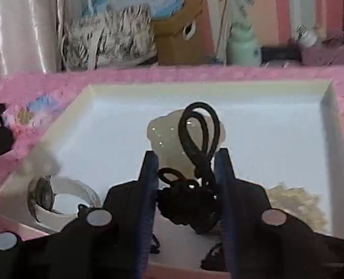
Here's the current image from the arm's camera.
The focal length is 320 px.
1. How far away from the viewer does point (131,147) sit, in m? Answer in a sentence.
The depth is 0.369 m.
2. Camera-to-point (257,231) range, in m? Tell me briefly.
0.081 m, roughly.
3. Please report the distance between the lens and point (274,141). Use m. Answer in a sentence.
It's roughly 0.326 m from the lens.
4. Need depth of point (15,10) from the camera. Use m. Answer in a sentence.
It's 0.600 m away.
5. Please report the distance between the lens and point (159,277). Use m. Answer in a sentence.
The camera is 0.230 m from point (159,277).
